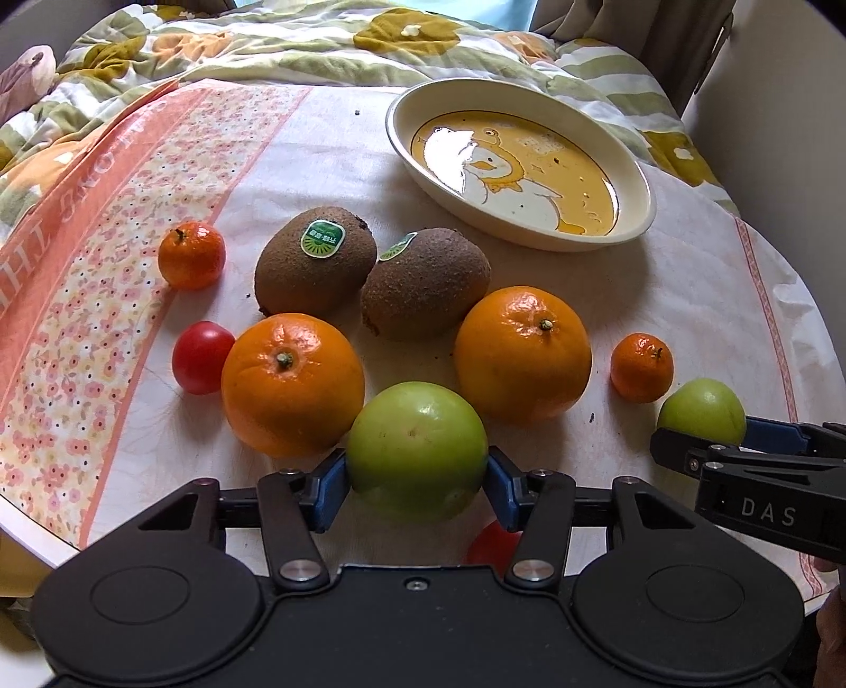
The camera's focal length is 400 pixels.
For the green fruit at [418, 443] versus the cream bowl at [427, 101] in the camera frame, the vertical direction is down.
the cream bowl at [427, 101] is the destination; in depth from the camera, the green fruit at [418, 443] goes farther
